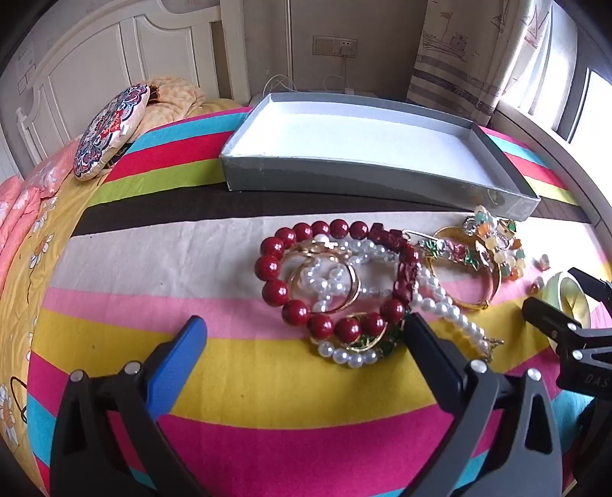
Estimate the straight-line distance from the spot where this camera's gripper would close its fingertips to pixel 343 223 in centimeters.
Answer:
5.7

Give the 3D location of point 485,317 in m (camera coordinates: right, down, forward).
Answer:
(0.113, 0.041, 0.112)

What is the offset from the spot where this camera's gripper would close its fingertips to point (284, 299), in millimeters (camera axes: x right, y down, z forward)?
(-9, -15, -32)

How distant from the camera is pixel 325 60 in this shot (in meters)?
0.708

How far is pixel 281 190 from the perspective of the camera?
0.176 meters

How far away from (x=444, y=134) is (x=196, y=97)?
0.878 m

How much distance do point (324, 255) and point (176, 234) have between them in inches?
4.34

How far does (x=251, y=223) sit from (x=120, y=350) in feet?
0.409

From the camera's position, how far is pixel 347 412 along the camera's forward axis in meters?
0.090

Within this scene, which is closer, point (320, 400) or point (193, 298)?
point (320, 400)

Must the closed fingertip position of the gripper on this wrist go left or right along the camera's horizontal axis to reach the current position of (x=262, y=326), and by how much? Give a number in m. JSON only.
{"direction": "left", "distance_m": 0.022}

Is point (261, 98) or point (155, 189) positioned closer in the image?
point (155, 189)

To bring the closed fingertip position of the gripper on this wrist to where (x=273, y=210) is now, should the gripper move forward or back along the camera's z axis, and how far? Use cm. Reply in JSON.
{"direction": "forward", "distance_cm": 3.5}

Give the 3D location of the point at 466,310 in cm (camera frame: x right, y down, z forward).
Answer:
(9.7, 3.5, 11.5)

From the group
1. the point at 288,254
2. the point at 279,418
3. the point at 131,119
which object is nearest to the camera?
the point at 279,418

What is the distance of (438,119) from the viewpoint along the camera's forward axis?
0.815ft

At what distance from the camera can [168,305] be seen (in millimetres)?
121

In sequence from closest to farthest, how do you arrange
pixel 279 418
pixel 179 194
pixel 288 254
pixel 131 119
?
pixel 279 418, pixel 288 254, pixel 179 194, pixel 131 119

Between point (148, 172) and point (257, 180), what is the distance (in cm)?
14.9

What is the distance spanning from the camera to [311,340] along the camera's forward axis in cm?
10.8

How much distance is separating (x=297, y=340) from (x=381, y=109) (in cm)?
28.9

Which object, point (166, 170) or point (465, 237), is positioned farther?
point (166, 170)

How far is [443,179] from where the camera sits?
5.78 inches

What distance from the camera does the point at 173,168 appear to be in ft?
0.686

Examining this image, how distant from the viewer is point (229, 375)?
3.95 inches

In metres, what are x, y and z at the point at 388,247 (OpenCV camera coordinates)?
(0.047, -0.003, 0.128)

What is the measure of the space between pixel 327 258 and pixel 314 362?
5.5 centimetres
